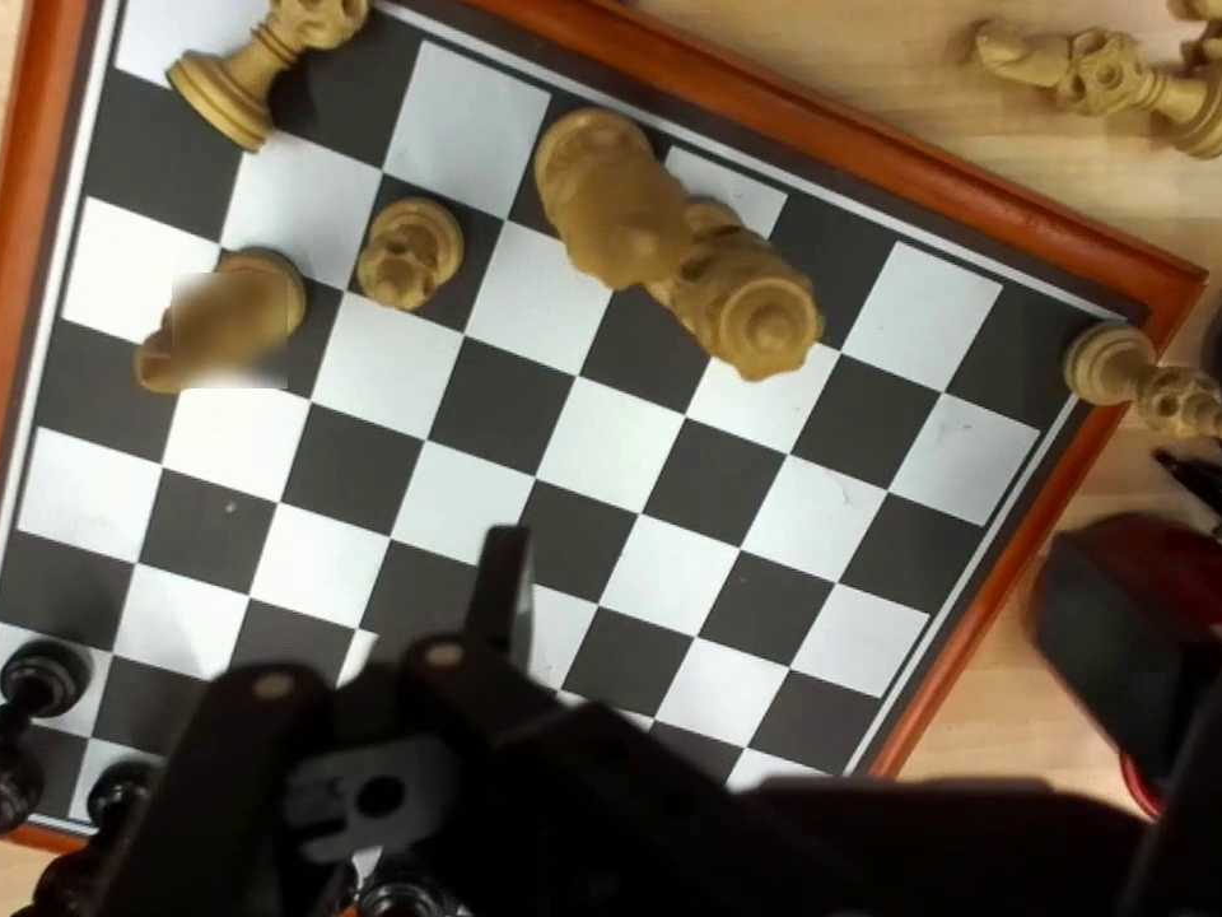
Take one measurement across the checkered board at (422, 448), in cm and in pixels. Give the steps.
True size ≈ 33.8 cm
Edge pixels: (23, 367), (991, 565)
Apparent size = √((991 - 23)² + (565 - 367)²) = 988 px
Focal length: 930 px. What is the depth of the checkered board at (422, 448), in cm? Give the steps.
Depth = focal length · true size / apparent size = 930 · 33.8 / 988 = 31.8 cm
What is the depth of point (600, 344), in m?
0.308
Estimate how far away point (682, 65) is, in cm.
28.1
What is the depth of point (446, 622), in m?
0.343
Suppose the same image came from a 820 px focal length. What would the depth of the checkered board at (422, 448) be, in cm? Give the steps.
Depth = focal length · true size / apparent size = 820 · 33.8 / 988 = 28.1 cm
